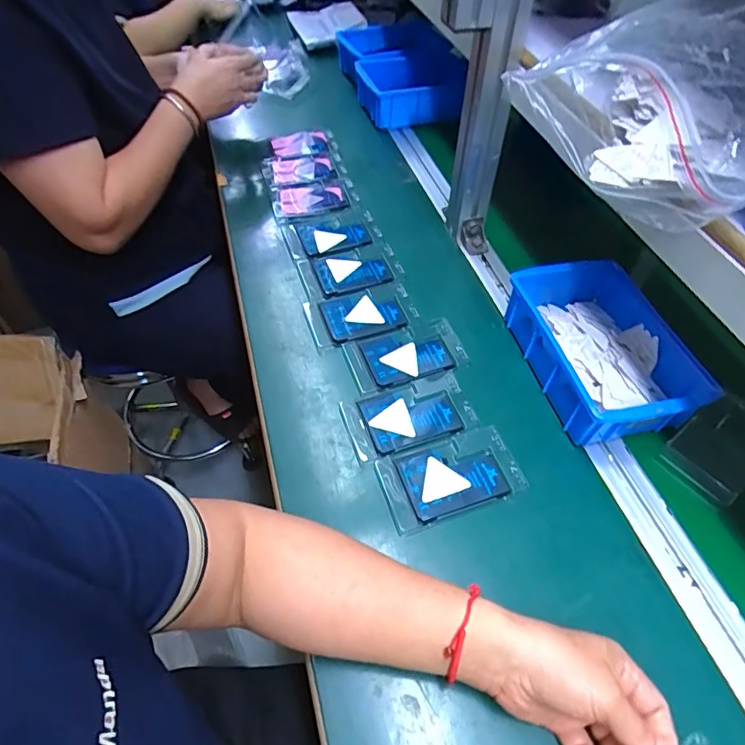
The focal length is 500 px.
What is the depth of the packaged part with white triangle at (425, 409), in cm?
51.7
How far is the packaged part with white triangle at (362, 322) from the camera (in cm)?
59.2
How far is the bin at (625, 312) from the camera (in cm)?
53.1
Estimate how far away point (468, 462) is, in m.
0.464
